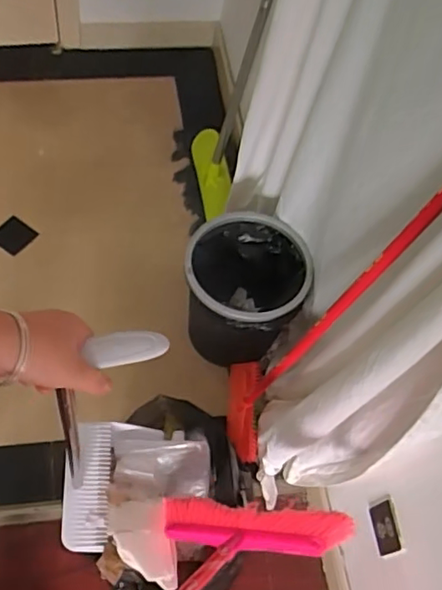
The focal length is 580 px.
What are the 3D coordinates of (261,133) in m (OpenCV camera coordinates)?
(0.083, -0.348, 1.352)

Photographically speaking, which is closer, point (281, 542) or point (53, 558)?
point (281, 542)

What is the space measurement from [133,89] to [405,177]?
1235 mm

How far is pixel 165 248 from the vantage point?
66.13 inches

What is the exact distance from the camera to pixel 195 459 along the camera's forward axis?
1.086 metres

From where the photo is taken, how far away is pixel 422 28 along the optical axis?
73.5cm

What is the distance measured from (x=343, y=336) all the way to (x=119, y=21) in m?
1.491

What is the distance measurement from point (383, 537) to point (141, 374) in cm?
78.4

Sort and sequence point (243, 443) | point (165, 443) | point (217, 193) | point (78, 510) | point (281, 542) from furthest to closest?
point (217, 193)
point (243, 443)
point (165, 443)
point (78, 510)
point (281, 542)

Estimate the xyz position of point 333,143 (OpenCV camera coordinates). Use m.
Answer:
(0.198, -0.265, 1.110)

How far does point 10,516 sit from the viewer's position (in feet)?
3.813

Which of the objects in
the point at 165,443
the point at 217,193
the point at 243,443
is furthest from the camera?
the point at 217,193

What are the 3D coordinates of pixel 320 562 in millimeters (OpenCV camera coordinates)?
(210, 565, 1179)

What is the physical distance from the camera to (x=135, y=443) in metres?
1.103

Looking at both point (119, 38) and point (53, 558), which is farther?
point (119, 38)

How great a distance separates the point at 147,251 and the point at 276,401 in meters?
0.621

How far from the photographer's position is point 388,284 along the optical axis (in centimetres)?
82.6

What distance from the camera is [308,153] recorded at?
1209mm

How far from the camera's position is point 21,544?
113.4 centimetres

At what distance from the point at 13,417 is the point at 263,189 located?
77.2 cm

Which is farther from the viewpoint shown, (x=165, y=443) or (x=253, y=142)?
(x=253, y=142)

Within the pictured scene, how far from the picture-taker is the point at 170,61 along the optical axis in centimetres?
205.9

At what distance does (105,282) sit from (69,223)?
21.3 centimetres
